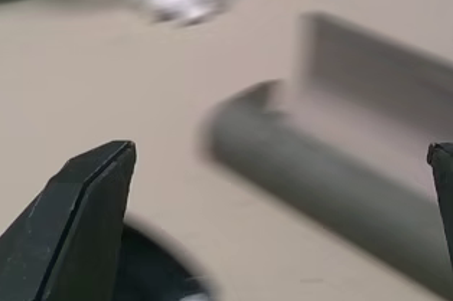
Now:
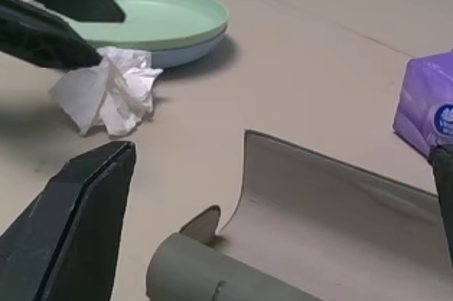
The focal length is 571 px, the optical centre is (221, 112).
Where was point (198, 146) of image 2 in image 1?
[266, 36]
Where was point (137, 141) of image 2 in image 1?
[208, 28]
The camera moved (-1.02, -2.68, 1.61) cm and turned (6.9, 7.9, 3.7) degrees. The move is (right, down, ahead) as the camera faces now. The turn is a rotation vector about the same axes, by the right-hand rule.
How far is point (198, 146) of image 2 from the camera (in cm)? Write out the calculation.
Match in image 1: (266, 36)
Lens distortion: small
Corrected for the turn = (266, 36) rotated by (-6.9, -7.9, -3.7) degrees = (184, 105)
Parallax in y = 105 - 146 = -41 px
Pixels from centre = 105 - 112 = -7 px
Depth = (focal length * move down - pixels from centre * move ahead) / parallax = (571 * (-2.68) - (-7) * 1.61) / (-41) = (-1530.28 - (-11.27)) / (-41) = -1519.01 / (-41) = 37.0 cm
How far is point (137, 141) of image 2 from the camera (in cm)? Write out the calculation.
Match in image 1: (208, 28)
Lens distortion: small
Corrected for the turn = (208, 28) rotated by (-6.9, -7.9, -3.7) degrees = (126, 100)
Parallax in y = 100 - 141 = -41 px
Pixels from centre = 100 - 112 = -12 px
Depth = (focal length * move down - pixels from centre * move ahead) / parallax = (571 * (-2.68) - (-12) * 1.61) / (-41) = (-1530.28 - (-19.32)) / (-41) = -1510.96 / (-41) = 36.9 cm
